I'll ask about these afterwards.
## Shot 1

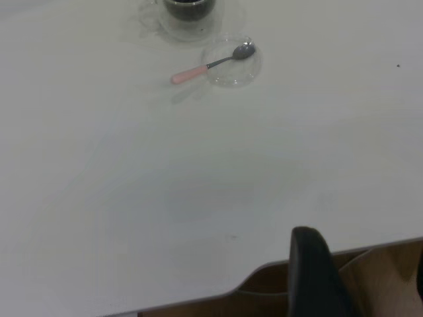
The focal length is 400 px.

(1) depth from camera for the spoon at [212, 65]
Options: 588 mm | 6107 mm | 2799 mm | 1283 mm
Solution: 588 mm
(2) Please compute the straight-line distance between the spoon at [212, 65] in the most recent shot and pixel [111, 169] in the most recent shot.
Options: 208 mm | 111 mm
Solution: 208 mm
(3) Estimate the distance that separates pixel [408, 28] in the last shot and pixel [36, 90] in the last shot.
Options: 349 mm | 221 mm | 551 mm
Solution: 551 mm
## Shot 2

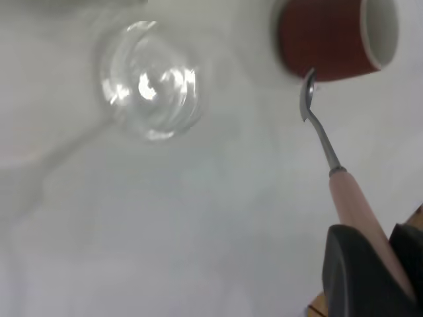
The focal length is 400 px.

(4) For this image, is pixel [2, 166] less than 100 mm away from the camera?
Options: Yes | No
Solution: No
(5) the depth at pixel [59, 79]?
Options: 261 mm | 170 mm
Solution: 261 mm
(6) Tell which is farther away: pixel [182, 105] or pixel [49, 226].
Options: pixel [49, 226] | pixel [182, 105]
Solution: pixel [182, 105]
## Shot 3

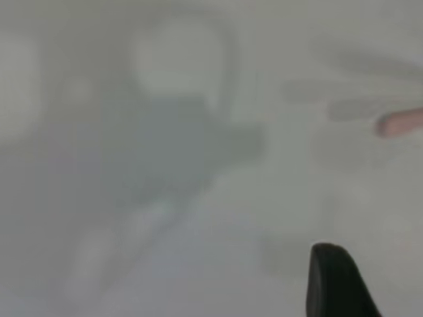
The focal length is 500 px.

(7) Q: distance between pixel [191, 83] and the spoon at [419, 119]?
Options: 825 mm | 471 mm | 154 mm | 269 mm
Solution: 154 mm
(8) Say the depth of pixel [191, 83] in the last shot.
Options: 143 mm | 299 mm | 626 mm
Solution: 299 mm
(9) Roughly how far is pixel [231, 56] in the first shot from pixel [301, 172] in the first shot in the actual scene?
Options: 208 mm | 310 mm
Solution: 208 mm
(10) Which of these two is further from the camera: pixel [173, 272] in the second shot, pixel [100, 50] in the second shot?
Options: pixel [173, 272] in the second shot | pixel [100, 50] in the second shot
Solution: pixel [173, 272] in the second shot
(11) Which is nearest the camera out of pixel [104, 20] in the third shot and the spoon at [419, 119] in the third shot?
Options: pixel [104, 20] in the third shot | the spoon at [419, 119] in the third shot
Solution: pixel [104, 20] in the third shot
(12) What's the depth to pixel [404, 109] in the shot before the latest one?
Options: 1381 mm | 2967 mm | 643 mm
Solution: 643 mm
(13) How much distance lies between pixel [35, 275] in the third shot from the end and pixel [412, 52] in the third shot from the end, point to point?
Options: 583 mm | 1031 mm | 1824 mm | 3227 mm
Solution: 583 mm
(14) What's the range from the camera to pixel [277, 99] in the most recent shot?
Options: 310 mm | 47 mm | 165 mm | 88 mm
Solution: 310 mm
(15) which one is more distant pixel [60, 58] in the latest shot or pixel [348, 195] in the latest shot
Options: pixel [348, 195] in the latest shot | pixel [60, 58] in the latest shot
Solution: pixel [348, 195] in the latest shot
